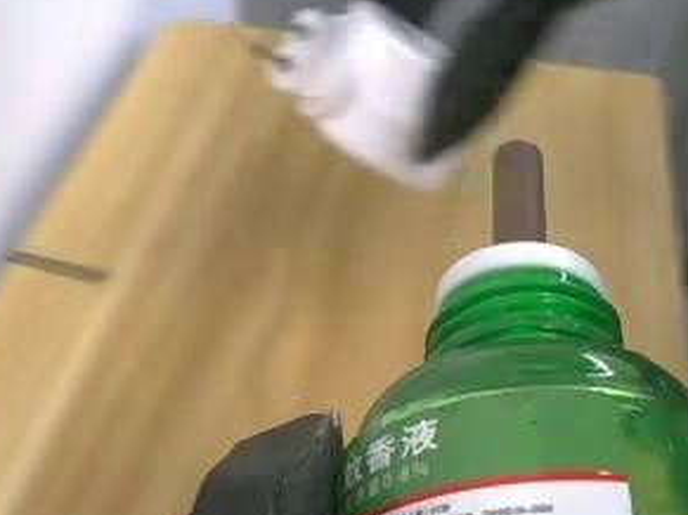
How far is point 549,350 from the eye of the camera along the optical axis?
87mm

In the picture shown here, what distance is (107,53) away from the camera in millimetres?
556

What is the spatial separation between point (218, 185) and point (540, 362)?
0.38 m

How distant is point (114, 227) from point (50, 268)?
0.03 m

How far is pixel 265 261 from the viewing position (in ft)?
1.34

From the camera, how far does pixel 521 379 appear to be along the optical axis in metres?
0.08

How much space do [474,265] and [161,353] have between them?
0.927 feet

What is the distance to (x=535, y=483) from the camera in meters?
0.07

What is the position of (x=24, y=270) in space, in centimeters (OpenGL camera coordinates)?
(-13.4, -0.7, -41.4)

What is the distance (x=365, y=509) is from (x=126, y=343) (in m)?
0.31

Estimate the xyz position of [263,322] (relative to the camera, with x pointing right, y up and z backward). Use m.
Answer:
(-0.032, -0.027, -0.380)

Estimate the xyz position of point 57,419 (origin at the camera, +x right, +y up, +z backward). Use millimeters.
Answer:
(-103, -59, -348)

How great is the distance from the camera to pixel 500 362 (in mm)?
86

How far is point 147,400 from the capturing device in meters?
0.35

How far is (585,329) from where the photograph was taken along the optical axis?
96 millimetres

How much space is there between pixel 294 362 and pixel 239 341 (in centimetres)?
2.5

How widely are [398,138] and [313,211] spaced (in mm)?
132

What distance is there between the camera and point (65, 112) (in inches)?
19.86
